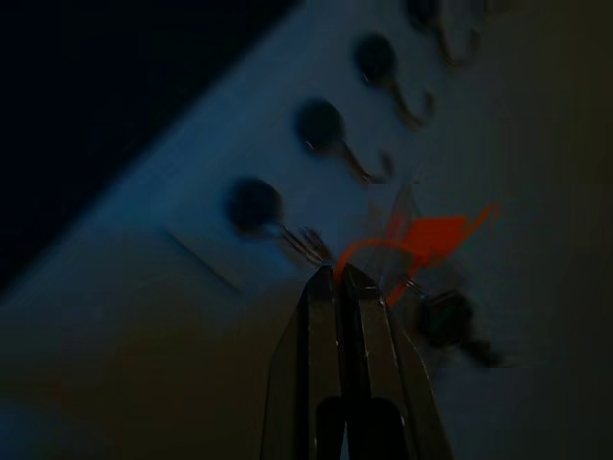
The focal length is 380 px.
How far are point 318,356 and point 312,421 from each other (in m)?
0.012

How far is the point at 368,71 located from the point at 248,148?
6.5 centimetres

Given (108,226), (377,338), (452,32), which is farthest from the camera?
(452,32)

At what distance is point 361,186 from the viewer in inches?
5.89

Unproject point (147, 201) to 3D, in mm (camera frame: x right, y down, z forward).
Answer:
(-48, -9, 117)

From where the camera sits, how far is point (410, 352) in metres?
0.075

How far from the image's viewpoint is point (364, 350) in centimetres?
7.3

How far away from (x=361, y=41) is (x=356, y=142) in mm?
44

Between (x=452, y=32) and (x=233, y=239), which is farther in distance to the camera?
(x=452, y=32)

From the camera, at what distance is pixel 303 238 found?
136mm

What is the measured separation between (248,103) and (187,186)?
37 millimetres

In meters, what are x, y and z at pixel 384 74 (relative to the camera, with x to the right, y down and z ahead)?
(0.033, -0.067, 0.163)

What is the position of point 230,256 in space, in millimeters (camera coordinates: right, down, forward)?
(-25, 8, 125)

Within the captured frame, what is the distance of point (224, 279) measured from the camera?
4.87 inches

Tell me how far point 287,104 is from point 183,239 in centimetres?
6.1

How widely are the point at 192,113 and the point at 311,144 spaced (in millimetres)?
44

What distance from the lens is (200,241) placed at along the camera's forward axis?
0.401ft

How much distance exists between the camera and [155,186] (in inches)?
4.63

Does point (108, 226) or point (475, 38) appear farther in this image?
point (475, 38)

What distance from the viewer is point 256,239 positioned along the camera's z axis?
12.9cm

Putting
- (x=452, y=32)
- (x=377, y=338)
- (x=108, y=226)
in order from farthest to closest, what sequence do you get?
1. (x=452, y=32)
2. (x=108, y=226)
3. (x=377, y=338)

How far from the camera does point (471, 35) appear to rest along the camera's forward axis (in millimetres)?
190
